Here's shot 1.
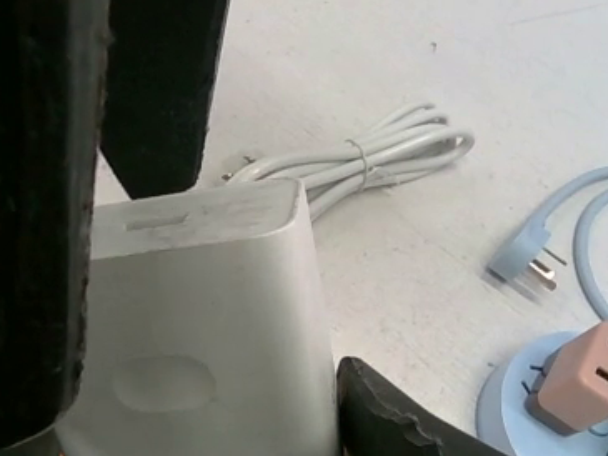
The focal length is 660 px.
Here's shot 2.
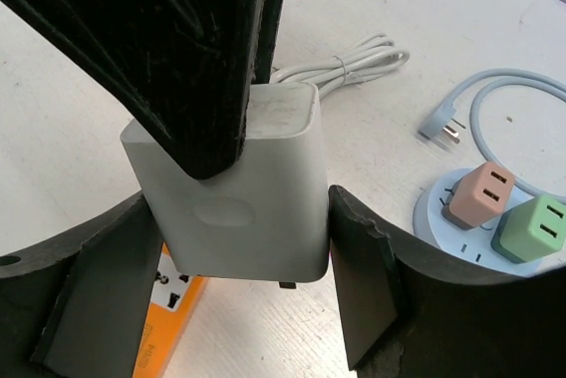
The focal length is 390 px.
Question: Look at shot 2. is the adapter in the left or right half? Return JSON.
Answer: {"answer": "right"}

